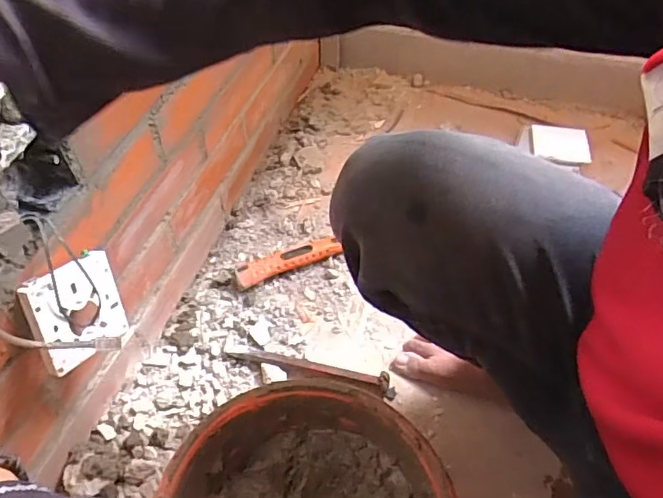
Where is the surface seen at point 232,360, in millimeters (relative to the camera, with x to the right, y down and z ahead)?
(-126, 142, 682)

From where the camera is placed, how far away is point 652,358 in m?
0.26

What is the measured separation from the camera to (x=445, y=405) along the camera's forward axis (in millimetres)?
666

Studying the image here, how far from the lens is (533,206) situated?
0.38 metres

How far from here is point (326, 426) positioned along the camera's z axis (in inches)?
20.92

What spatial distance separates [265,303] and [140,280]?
17.9 cm

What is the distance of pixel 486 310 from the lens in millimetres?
393

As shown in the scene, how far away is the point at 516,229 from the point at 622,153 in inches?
28.19

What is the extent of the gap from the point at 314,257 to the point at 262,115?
279 mm

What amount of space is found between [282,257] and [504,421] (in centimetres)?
35.1

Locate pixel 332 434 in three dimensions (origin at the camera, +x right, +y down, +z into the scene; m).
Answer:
(0.000, 0.181, 0.532)

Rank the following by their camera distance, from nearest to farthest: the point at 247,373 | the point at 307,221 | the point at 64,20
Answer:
the point at 64,20 → the point at 247,373 → the point at 307,221

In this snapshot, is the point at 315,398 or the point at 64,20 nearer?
the point at 64,20

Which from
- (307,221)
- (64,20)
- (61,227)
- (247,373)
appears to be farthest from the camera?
(307,221)

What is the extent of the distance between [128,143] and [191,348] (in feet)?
0.91

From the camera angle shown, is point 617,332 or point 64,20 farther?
point 617,332

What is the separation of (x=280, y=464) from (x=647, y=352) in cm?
35.3

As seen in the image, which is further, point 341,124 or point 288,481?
point 341,124

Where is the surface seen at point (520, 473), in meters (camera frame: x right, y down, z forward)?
(0.211, 0.251, 0.626)

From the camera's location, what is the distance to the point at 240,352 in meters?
0.68

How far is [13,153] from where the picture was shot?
16.17 inches

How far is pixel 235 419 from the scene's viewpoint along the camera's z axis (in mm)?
494

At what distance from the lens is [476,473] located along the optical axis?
619 mm
